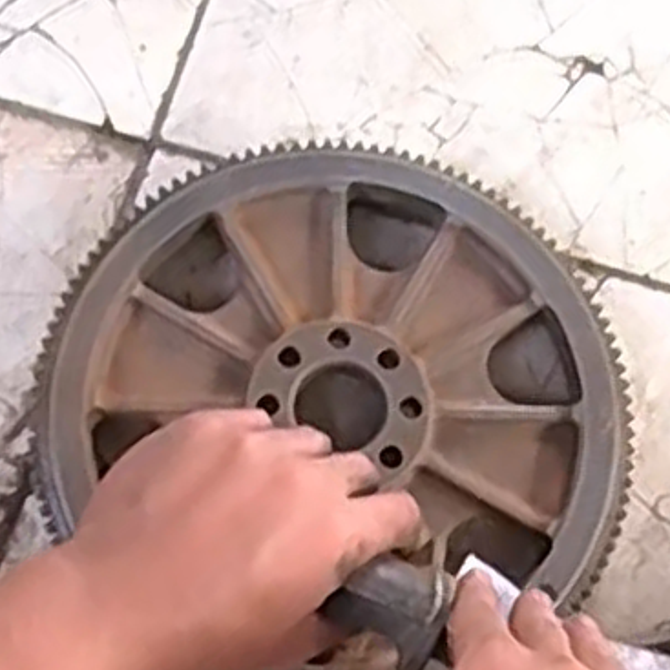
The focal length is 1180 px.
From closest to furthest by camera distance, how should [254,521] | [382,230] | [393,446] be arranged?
[254,521] < [393,446] < [382,230]

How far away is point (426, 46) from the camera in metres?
0.763

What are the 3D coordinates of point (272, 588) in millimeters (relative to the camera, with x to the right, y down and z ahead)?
(-20, 82, 384)

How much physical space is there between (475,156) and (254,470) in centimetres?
40.2

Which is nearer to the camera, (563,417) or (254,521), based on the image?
(254,521)

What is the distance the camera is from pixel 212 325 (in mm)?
652

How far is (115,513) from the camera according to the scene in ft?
1.284

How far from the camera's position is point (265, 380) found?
636 millimetres

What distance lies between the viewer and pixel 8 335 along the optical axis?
2.248ft

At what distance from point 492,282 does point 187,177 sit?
0.186m

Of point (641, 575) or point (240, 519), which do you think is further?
point (641, 575)

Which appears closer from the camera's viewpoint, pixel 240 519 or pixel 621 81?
pixel 240 519

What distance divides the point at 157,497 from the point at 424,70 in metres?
0.445

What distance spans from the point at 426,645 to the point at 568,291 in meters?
0.308

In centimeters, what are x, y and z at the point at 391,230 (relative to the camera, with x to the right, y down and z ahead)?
(3.4, -6.3, 71.8)

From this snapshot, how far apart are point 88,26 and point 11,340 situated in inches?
8.43

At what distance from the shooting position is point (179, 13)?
2.492ft

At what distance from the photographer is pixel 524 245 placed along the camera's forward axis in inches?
26.38

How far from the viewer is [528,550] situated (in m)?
0.631

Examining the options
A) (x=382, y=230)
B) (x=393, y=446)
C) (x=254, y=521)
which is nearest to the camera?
(x=254, y=521)

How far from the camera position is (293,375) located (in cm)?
64.0

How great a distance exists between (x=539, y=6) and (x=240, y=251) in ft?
0.903

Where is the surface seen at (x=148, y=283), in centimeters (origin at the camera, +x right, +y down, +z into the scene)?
(-10.4, -2.9, 66.2)
